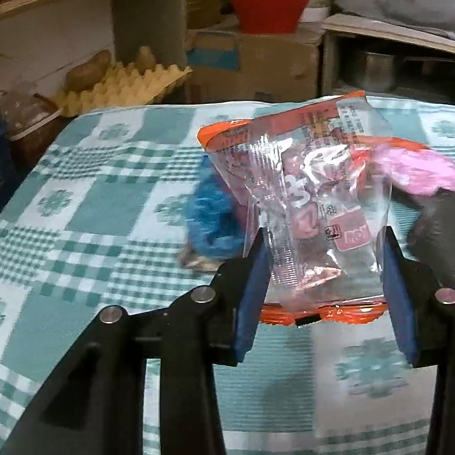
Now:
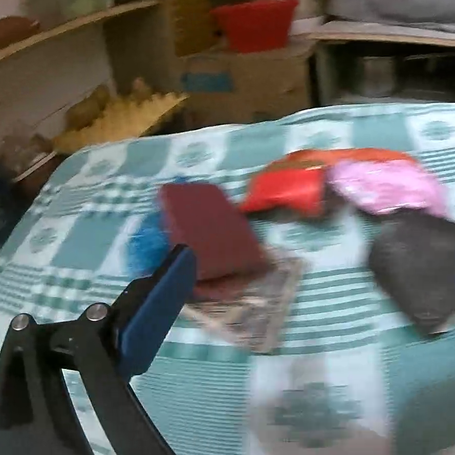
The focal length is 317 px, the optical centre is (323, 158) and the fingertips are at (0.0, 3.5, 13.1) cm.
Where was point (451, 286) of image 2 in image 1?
out of view
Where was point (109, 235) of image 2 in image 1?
[136, 200]
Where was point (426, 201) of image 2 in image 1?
[453, 187]
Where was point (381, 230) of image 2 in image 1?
[417, 207]
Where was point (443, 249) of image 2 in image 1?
out of view
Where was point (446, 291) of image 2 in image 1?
out of view
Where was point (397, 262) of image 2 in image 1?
[439, 234]
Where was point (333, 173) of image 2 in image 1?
[372, 155]
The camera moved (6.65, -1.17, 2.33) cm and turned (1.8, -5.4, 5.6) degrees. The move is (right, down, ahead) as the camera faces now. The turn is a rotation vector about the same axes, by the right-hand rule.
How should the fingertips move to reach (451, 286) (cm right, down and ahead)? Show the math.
Same point in image 1: out of view, so can't triangulate
Depth ≈ 15.5 cm
Right of the camera ≈ 7.1 cm
Down from the camera ≈ 7.1 cm
From the fingertips = (right, down, depth) - fingertips = (7.1, 7.1, 15.5) - (0.0, 3.5, 13.1) = (7.1, 3.6, 2.4) cm
Would the fingertips close on that exact spot? no
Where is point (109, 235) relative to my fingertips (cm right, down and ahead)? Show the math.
Same point in image 1: (136, 200)
Lens distortion: too large to triangulate
Depth ≈ 26.3 cm
Right of the camera ≈ -21.9 cm
Down from the camera ≈ 7.9 cm
From the fingertips = (right, down, depth) - fingertips = (-21.9, 7.9, 26.3) - (0.0, 3.5, 13.1) = (-21.9, 4.4, 13.2) cm
Would the fingertips close on that exact spot? no
